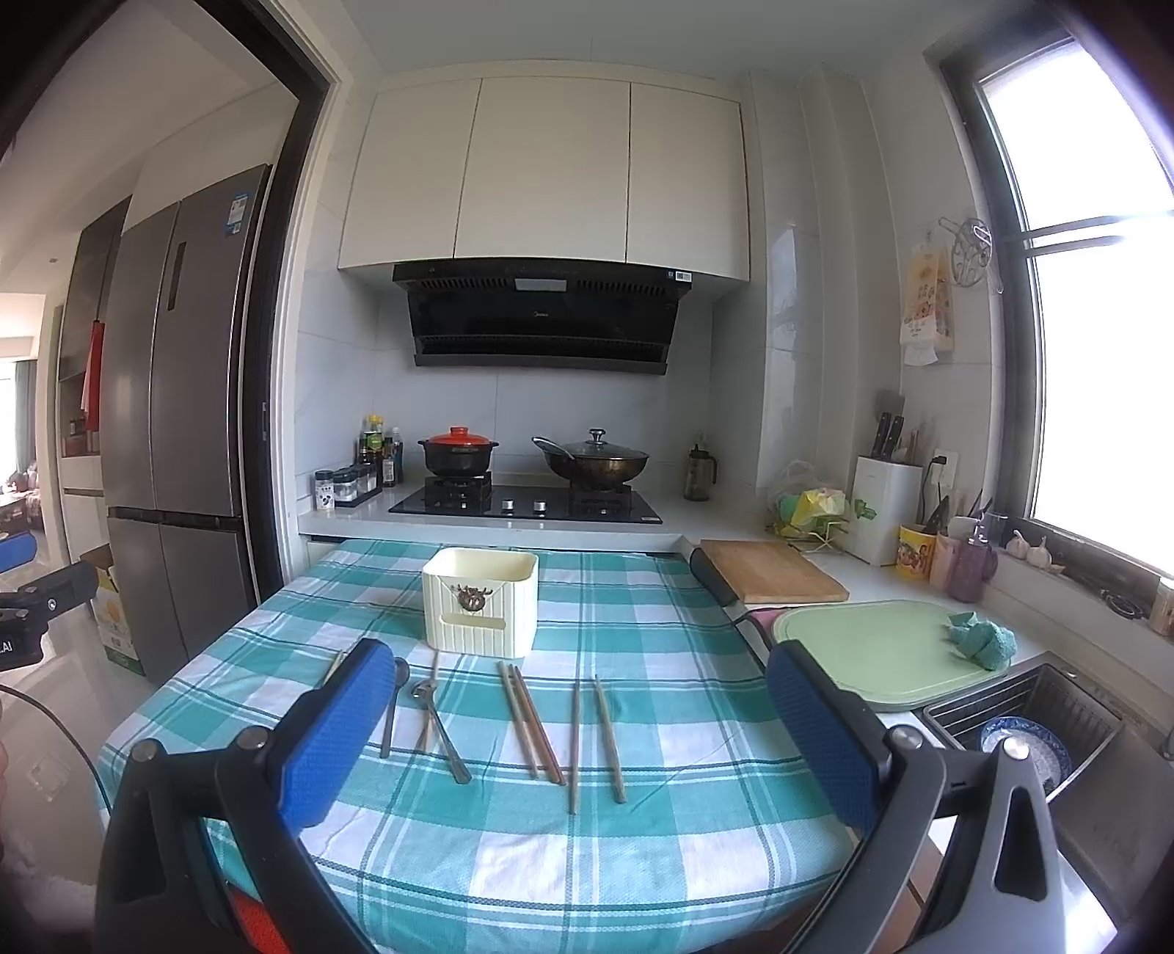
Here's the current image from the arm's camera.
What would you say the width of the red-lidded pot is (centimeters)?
approx. 20.5 cm
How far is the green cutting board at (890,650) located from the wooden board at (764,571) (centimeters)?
approx. 32.6 cm
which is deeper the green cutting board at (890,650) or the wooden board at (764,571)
the wooden board
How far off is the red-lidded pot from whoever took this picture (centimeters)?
approx. 129.1 cm
